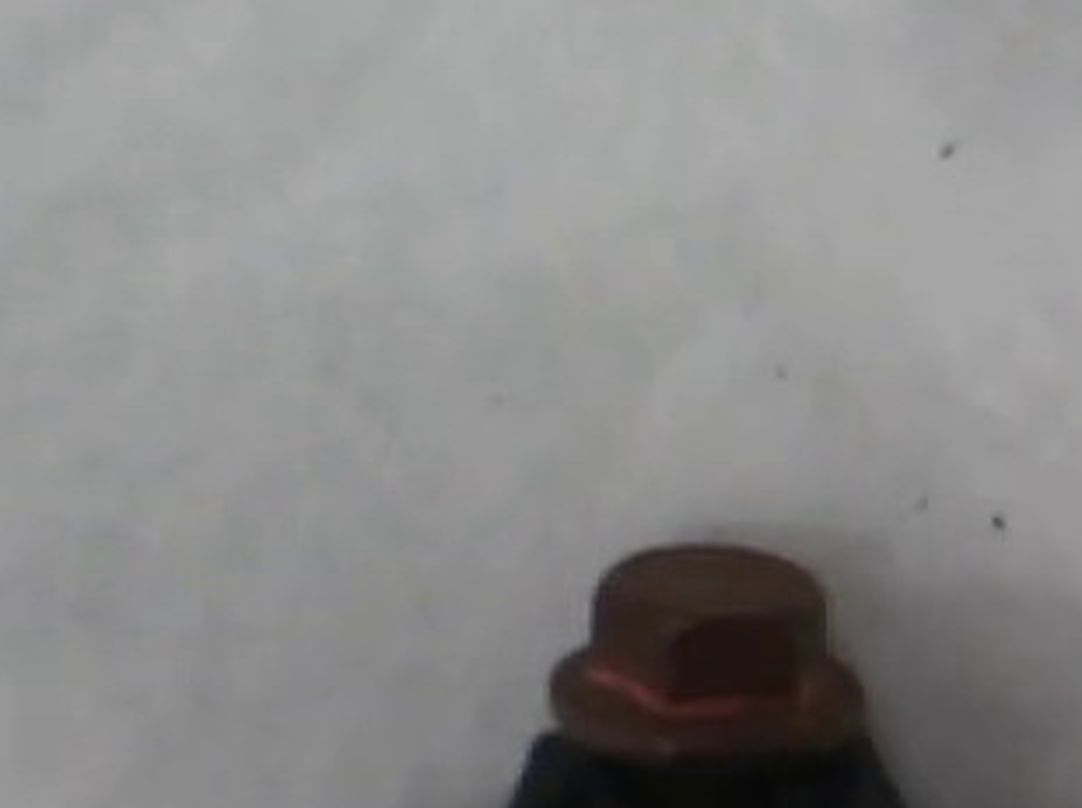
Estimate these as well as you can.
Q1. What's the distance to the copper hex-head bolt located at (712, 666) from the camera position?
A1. 4.1in

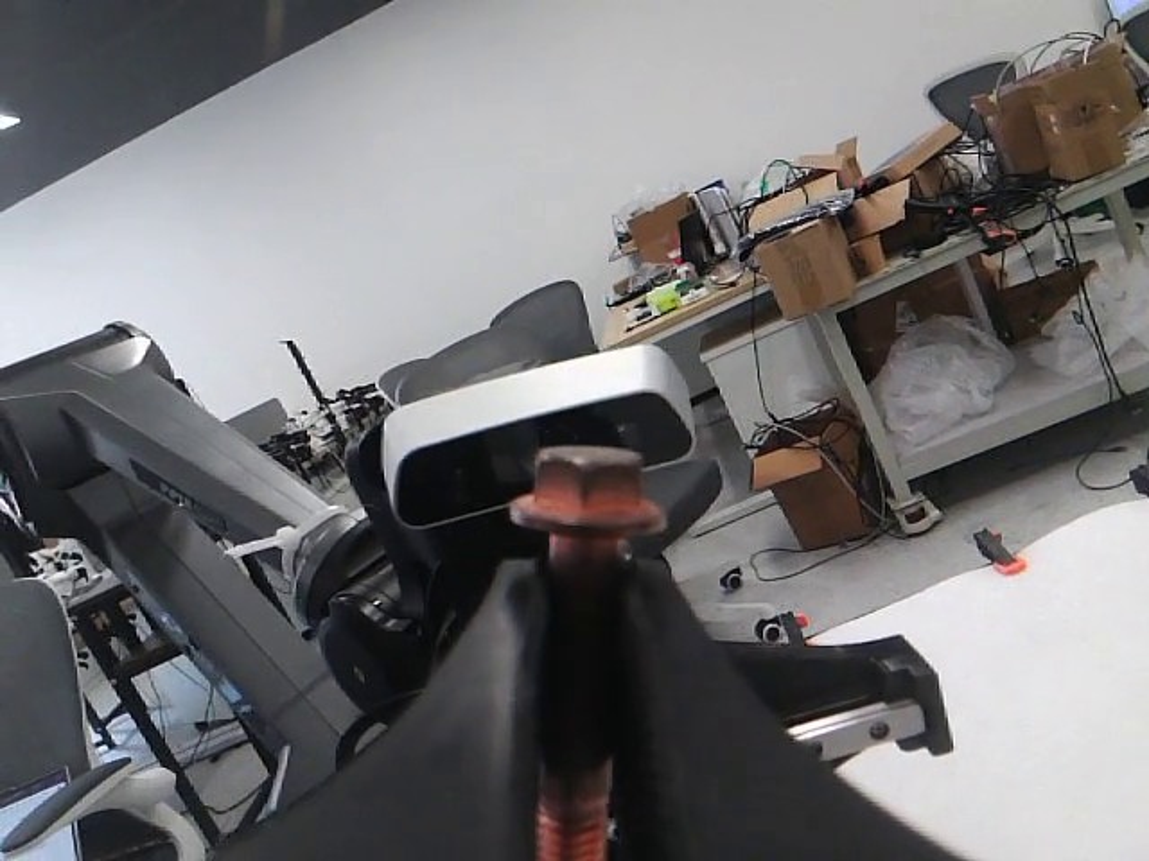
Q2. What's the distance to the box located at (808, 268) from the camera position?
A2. 78.5in

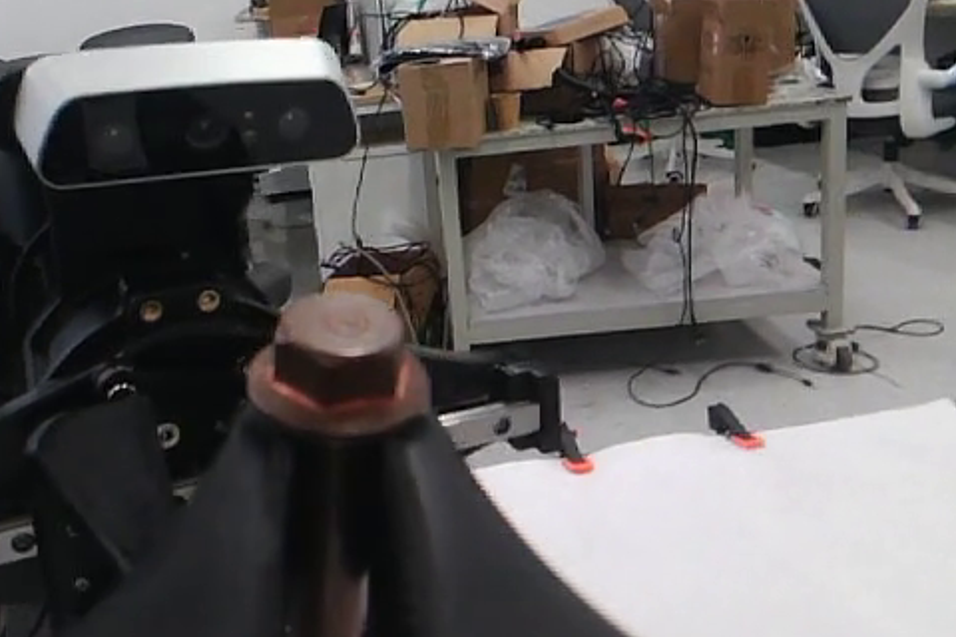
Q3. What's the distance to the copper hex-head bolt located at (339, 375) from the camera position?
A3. 3.8in

